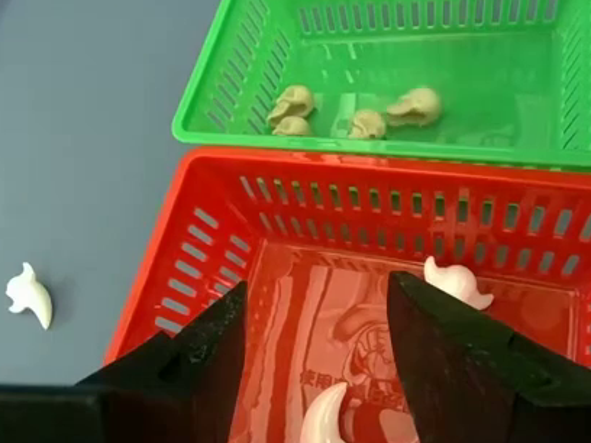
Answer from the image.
Q1. Tell me the distance from the camera to the red slotted plastic basket at [229, 232]. (in cm) Just the number.
A1. 18.8

Q2. Identify whichever of point [194, 110] and point [178, 365] lies farther from the camera.
A2. point [194, 110]

Q3. Nearer to camera: point [9, 49], or point [441, 401]?
A3. point [441, 401]

